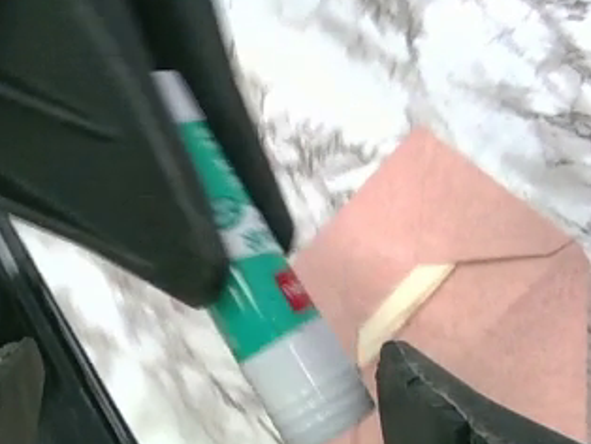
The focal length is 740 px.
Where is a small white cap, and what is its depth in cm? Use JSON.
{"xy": [307, 380], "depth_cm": 13.9}
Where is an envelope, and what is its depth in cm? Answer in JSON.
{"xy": [503, 315], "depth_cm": 36.0}
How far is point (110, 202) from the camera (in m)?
0.149
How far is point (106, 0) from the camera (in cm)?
14.0
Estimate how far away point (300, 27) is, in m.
0.482
